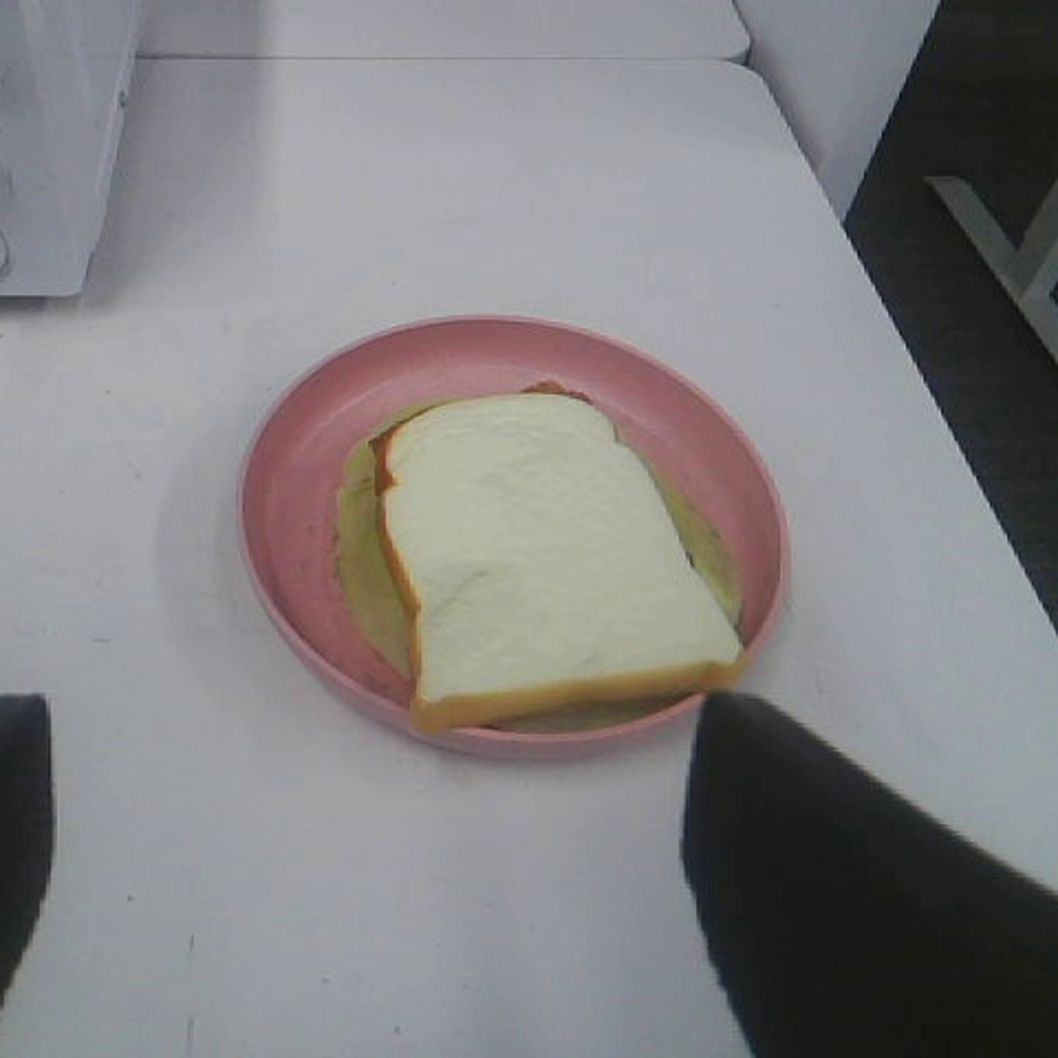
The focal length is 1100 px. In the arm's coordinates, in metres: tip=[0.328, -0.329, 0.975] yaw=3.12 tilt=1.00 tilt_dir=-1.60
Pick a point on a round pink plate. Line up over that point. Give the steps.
Round pink plate: at (298, 574)
Where the gripper would land: below the picture
Gap right in the picture ≈ -0.019 m
Gap up in the picture ≈ 0.180 m
Picture right, in the arm's axes = (cos(yaw), sin(yaw)) = (cos(3.12), sin(3.12)) = (-1.000, 0.022)
Picture up, in the arm's axes = (-sin(yaw), cos(yaw)) = (-0.022, -1.000)
Move = gap right · picture right + gap up · picture up = -0.019 · (-1.000, 0.022) + 0.180 · (-0.022, -1.000) = (0.015, -0.180) m
Target = tip + move = (0.328, -0.329) + (0.015, -0.180) = (0.343, -0.509) m
Length of the move = √(0.015² + (-0.180)²) = 0.181 m
Already lined up (within 0.02 m)? 0.181 ≥ 0.02, so no
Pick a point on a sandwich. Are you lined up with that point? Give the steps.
Sandwich: at (541, 554)
Where the gripper would land: below the picture
Gap right in the picture ≈ 0.067 m
Gap up in the picture ≈ 0.159 m
Picture right, in the arm's axes = (cos(yaw), sin(yaw)) = (cos(3.12), sin(3.12)) = (-1.000, 0.022)
Picture up, in the arm's axes = (-sin(yaw), cos(yaw)) = (-0.022, -1.000)
Move = gap right · picture right + gap up · picture up = 0.067 · (-1.000, 0.022) + 0.159 · (-0.022, -1.000) = (-0.070, -0.158) m
Target = tip + move = (0.328, -0.329) + (-0.070, -0.158) = (0.258, -0.487) m
Length of the move = √((-0.070)² + (-0.158)²) = 0.173 m
Lined up (within 0.02 m)? 0.173 ≥ 0.02, so no
